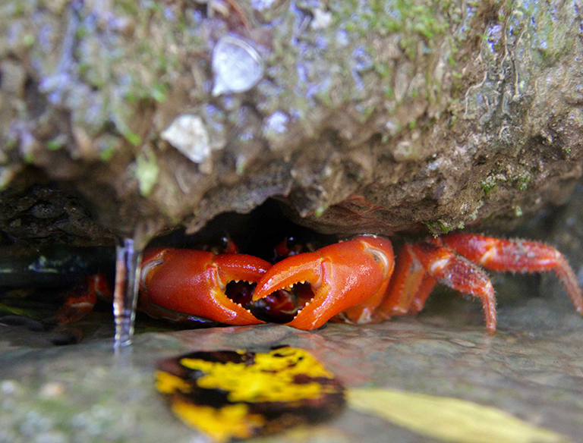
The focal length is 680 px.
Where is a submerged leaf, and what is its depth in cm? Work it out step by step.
Position in the image: (449, 418)
Endpoints: (348, 397), (568, 441)
Apparent size = √((568 − 348)² + (441 − 397)²) = 224 px
True size ≈ 3.0 cm
Distance = focal length × true size ÷ apparent size = 680 × 3.0 ÷ 224 = 9.1 cm
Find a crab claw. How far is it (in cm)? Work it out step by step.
Position in the image: (335, 280)
Endpoints: (253, 298), (392, 266)
Apparent size = √((392 − 253)² + (298 − 266)²) = 143 px
True size ≈ 2.9 cm
Distance = focal length × true size ÷ apparent size = 680 × 2.9 ÷ 143 = 13.8 cm
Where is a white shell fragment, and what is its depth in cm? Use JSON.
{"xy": [235, 66], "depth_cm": 10.3}
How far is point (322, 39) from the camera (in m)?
0.107
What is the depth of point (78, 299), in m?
0.157
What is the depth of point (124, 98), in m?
0.095
